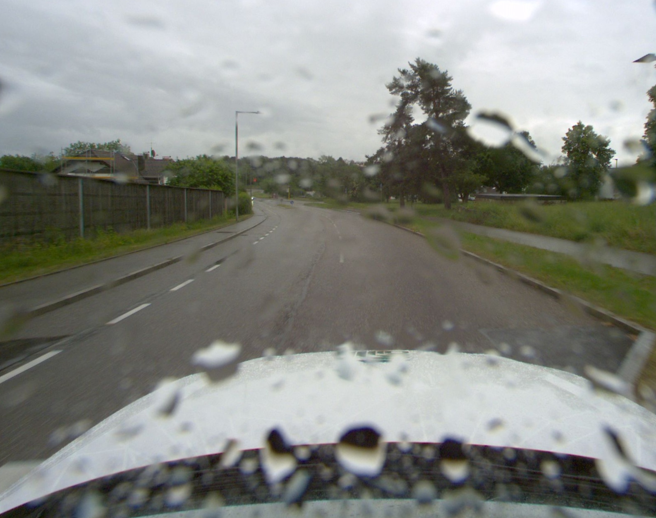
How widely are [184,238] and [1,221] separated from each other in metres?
7.08

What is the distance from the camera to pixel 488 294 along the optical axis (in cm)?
631

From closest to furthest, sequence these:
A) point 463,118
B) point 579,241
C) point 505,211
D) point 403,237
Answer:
1. point 579,241
2. point 403,237
3. point 505,211
4. point 463,118

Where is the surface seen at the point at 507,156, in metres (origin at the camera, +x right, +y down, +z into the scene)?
(20.13, -11.17, 41.76)

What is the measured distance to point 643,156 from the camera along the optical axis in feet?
97.2

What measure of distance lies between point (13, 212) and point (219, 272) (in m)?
5.58

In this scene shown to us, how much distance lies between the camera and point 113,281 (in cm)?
882

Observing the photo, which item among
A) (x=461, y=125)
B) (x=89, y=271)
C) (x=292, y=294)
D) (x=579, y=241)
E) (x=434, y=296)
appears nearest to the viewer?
(x=434, y=296)

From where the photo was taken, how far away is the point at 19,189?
36.0 ft

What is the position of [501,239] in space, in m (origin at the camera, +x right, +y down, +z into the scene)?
(6.07, -0.65, 13.42)

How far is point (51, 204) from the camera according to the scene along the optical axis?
1227cm

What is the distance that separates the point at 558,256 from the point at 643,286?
354 cm

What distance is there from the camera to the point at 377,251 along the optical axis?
11.9 metres

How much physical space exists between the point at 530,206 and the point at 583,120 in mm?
30096

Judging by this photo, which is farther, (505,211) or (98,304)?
(505,211)

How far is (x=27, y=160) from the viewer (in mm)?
43612

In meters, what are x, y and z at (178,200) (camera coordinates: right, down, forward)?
(-7.88, -3.16, 22.23)

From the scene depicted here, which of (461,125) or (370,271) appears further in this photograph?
(461,125)

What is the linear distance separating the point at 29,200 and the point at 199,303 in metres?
7.67

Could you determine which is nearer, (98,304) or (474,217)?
(98,304)

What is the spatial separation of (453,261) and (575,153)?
1626 inches

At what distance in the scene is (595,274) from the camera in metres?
6.50

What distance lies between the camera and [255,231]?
2266 cm
